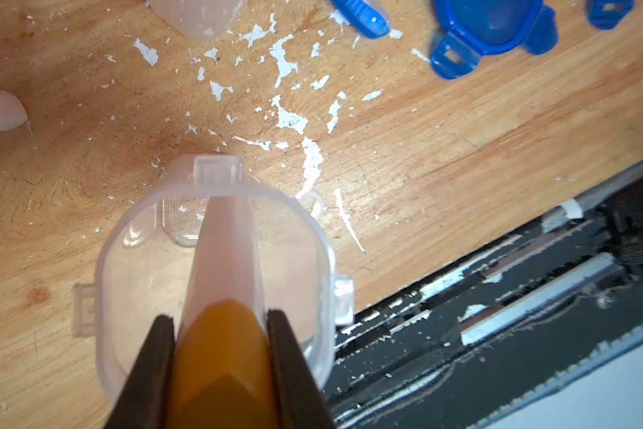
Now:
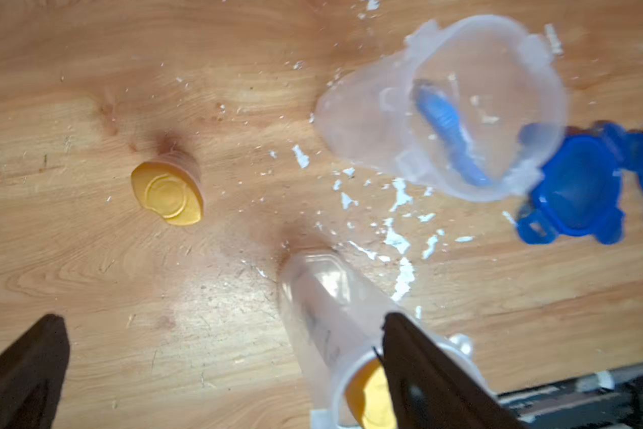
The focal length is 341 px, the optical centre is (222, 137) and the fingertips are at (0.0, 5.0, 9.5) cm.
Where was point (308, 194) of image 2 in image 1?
[169, 95]
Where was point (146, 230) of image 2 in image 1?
out of view
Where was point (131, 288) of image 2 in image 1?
out of view
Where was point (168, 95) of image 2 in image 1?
out of view
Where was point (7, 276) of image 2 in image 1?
out of view
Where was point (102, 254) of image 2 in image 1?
out of view
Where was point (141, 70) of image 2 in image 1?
out of view
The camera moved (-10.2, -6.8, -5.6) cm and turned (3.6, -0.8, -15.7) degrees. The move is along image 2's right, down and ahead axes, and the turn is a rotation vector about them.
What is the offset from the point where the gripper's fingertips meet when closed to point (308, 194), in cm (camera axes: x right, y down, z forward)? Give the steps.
Match in image 1: (169, 95)
Lens distortion: small
Without the rotation = (169, 95) rotated by (-3.6, 0.8, 15.7) degrees = (184, 104)
Disparity in x = 184 - 308 = -124 px
Pixels from centre = 184 - 222 = -38 px
Depth = (focal length * move right - pixels from centre * move ahead) / disparity = (341 * (-10.2) - (-38) * (-5.6)) / (-124) = (-3478.2 - 212.8) / (-124) = -3691 / (-124) = 29.8 cm
Right of the camera: about 7.5 cm
Down from the camera: about 4.7 cm
Offset = (right, down, depth) - fingertips = (7.5, 4.7, 29.8) - (0.0, 5.0, 9.5) = (7.5, -0.3, 20.3) cm
Between the fingers? no
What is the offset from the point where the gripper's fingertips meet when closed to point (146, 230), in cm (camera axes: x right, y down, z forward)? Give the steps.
Match in image 1: out of view, so can't triangulate
Estimated depth: about 28.7 cm
Right of the camera: about -6.4 cm
Down from the camera: about 7.3 cm
Offset = (right, down, depth) - fingertips = (-6.4, 7.3, 28.7) - (0.0, 5.0, 9.5) = (-6.4, 2.3, 19.2) cm
Between the fingers? no
